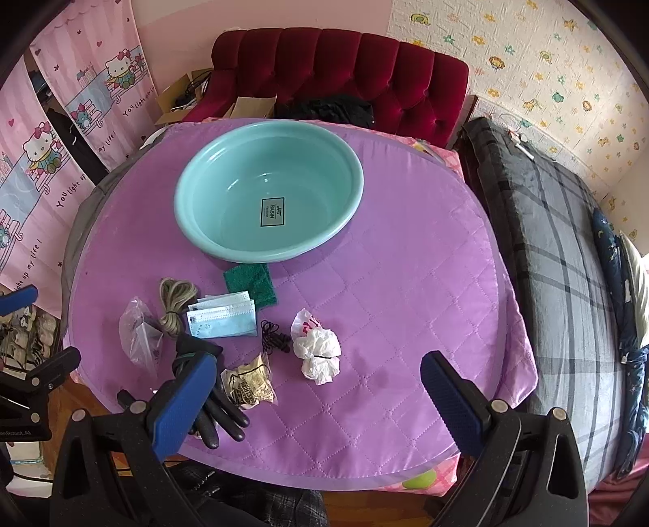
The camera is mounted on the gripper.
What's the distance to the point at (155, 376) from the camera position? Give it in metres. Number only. 0.298
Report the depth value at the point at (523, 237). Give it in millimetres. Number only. 672
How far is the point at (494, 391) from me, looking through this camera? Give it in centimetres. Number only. 29.2
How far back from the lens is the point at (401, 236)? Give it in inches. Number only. 15.2
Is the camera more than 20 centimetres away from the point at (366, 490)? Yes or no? yes
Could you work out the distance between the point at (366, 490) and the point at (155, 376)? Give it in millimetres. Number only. 354
